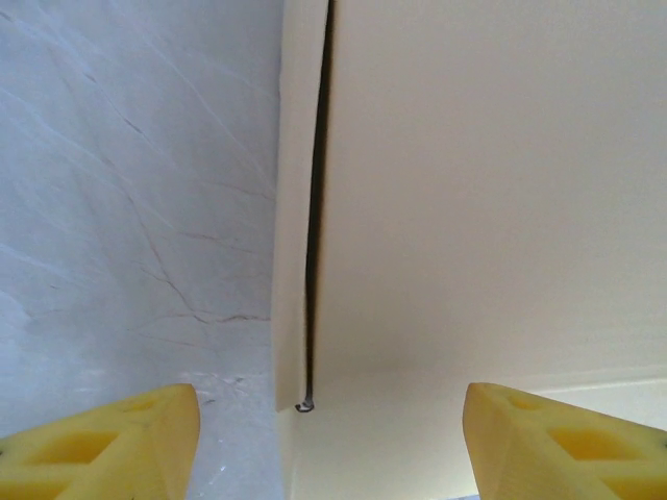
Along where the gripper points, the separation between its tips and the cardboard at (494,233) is 0.07 meters.
